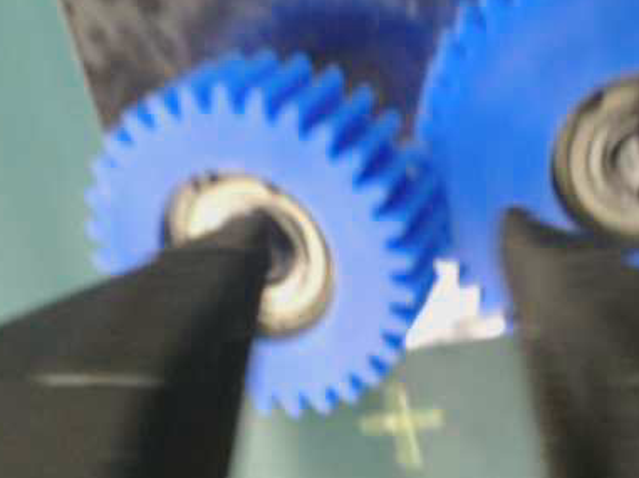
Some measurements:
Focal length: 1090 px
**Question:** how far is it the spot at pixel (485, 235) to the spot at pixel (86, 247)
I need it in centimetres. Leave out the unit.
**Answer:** 12.0

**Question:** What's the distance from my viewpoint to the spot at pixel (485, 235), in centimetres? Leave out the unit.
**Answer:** 19.4

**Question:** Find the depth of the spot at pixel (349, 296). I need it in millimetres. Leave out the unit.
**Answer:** 187

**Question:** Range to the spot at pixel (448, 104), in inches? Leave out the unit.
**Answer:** 7.3

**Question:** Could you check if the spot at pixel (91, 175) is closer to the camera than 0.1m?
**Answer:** no

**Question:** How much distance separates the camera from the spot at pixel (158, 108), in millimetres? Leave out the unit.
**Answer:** 186

